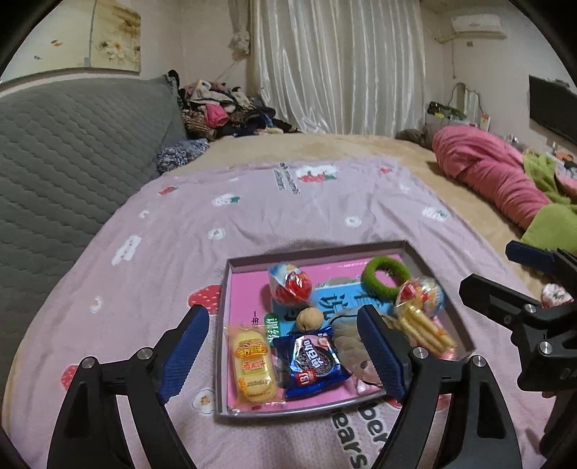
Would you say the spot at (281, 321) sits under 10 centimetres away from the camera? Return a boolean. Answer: false
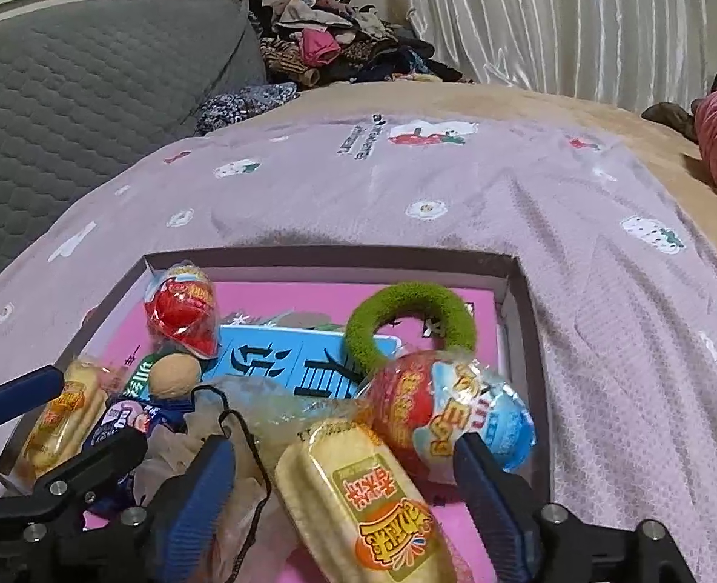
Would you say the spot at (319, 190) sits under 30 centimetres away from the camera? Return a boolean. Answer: false
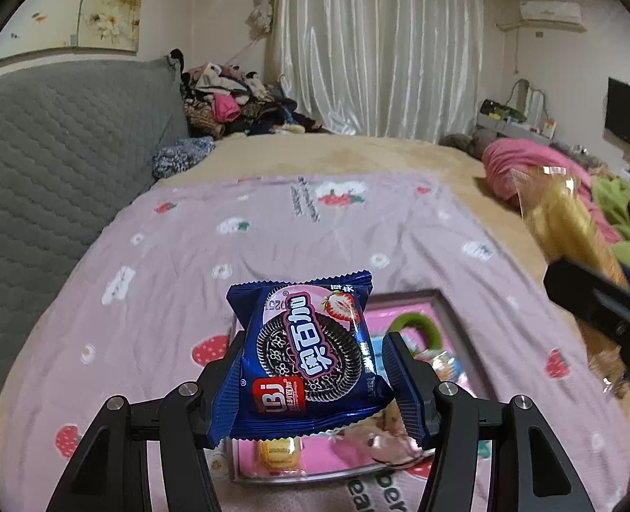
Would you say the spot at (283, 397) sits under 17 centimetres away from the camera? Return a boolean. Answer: true
